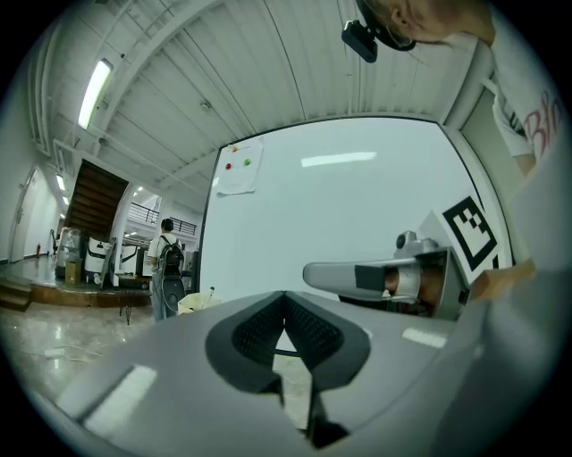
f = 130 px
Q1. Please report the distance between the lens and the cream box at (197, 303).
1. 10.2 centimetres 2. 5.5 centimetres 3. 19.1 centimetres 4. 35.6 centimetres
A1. 4.

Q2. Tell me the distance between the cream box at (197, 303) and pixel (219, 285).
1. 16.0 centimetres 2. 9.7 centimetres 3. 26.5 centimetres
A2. 2.

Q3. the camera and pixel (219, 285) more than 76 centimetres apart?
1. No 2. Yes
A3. 1.

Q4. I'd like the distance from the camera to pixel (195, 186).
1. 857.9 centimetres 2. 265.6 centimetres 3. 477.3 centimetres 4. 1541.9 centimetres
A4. 2.

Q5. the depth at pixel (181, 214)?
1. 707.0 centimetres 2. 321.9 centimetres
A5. 2.

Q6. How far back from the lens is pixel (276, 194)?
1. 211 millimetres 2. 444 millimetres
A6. 2.

